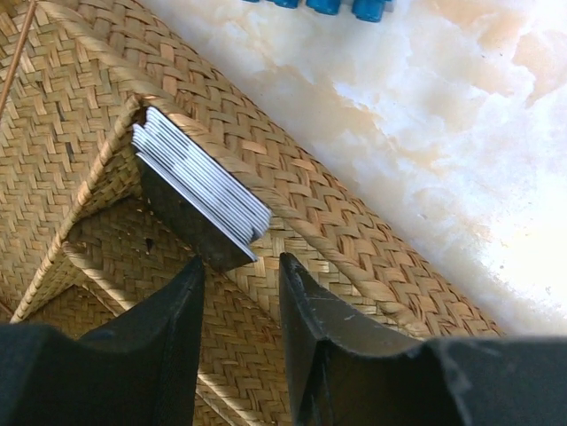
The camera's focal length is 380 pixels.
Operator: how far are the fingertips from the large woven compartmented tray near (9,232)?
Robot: About 20.5 cm straight-line.
